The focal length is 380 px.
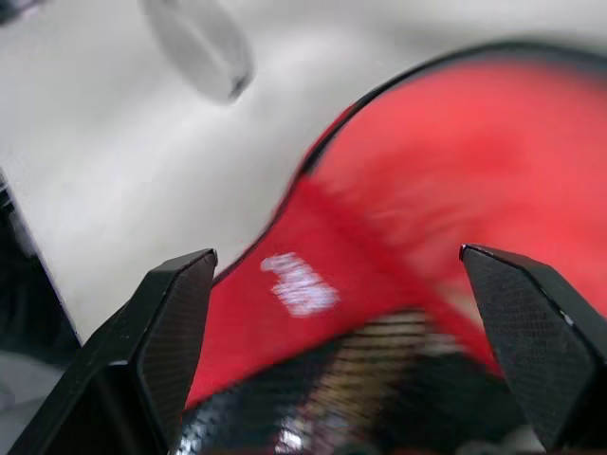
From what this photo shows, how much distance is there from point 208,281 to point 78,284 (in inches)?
6.57

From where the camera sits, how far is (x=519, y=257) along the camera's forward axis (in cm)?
8.4

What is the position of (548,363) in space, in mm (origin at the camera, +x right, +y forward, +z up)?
(46, 68, -25)

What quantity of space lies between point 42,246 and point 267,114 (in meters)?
0.18

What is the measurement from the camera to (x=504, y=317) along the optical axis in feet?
0.27

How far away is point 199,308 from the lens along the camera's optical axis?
8.9 cm

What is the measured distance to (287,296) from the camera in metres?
0.16

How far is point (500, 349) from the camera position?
0.280 feet

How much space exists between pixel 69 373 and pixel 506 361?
8.6 centimetres

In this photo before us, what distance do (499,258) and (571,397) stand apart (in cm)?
3.2

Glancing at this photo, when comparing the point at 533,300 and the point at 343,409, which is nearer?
the point at 533,300

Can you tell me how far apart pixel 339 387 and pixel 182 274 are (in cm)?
9.2

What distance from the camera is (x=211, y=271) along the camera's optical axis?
0.10 m

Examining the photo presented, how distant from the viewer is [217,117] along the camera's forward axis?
0.28m

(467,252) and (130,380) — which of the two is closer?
(130,380)

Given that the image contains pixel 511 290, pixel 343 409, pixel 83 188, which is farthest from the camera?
pixel 83 188

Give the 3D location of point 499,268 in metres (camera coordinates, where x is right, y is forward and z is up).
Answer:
(0.046, 0.085, -0.010)

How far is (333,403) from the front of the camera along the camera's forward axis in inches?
5.56

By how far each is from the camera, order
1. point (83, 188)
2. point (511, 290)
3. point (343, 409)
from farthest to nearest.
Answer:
point (83, 188), point (343, 409), point (511, 290)

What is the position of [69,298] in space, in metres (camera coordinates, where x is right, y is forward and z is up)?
(-0.135, 0.218, -0.042)

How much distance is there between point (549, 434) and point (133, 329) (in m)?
0.08

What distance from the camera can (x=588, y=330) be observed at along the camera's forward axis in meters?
0.06
